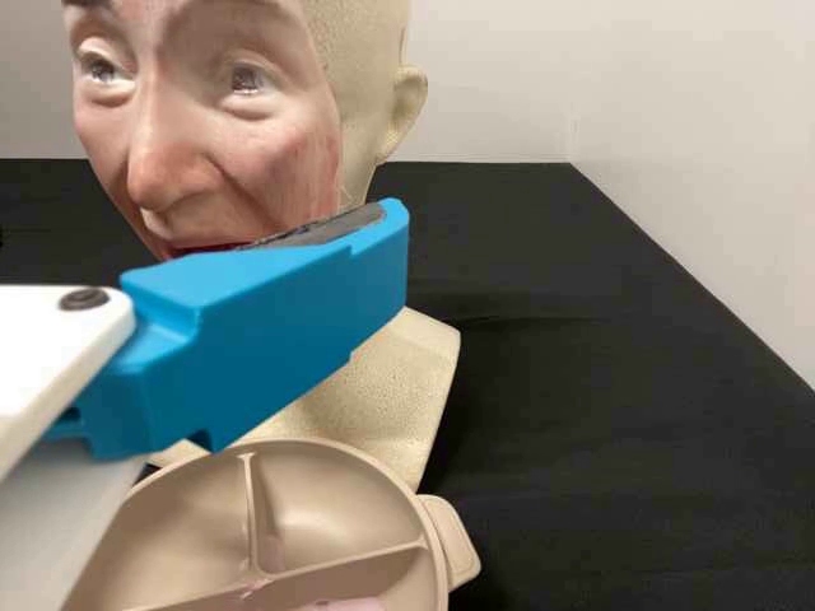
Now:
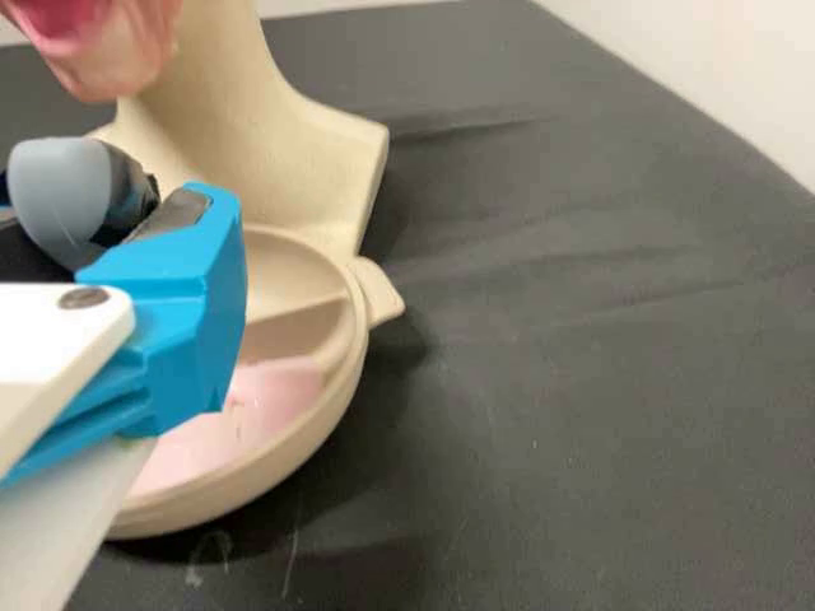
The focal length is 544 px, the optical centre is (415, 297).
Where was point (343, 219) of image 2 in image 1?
[417, 437]
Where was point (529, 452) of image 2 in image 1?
out of view
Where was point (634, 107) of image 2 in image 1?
[691, 319]
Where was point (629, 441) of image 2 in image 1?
out of view
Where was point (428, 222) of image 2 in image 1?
[491, 428]
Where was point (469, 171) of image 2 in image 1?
[530, 370]
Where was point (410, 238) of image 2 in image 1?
[474, 446]
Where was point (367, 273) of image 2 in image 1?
[442, 514]
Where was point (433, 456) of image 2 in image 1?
out of view
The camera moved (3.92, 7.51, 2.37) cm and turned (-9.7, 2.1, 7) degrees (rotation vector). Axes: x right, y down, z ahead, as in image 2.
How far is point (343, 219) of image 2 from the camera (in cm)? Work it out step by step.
Match in image 1: (417, 437)
Lens distortion: small
With the camera's turn undone = (417, 437) rotated by (9.7, -2.1, -7) degrees = (408, 342)
Shift in y = 342 − 219 = 123 px
Pixels from centre = 342 − 297 = 45 px
Depth = (focal length × move down − pixels from centre × move ahead) / shift = (544 × 7.51 − 45 × 2.37) / 123 = (4085.44 − 106.65) / 123 = 3978.79 / 123 = 32.3 cm
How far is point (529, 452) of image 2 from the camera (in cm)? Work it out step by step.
Match in image 1: out of view, so can't triangulate
Estimated depth ≈ 24.3 cm
